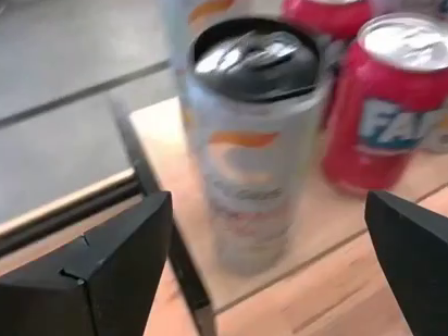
<question>Do we move right or left to line up with the red can at pixel (390,101)? Use a full sentence.</question>
<answer>To grasp the red can at pixel (390,101), the jaws have to slide right.</answer>
<question>Fingertips to the silver canned beverage at pixel (254,143): how far? Use a full sentence.</question>
<answer>The distance from the fingertips to the silver canned beverage at pixel (254,143) is 4.1 cm.</answer>
<question>For alignment with the red can at pixel (390,101), how much vertical motion in the tool frame does the gripper need? Use a full sentence.</question>
<answer>To bring the jaws onto the red can at pixel (390,101) vertically in the wrist view, the gripper should travel 1.3 cm up.</answer>
<question>how far do I still have to push forward to be even with the red can at pixel (390,101)
Use a full sentence.</question>
<answer>Looking down the gripper's axis, the fingertips are behind the red can at pixel (390,101) by 9.3 cm.</answer>
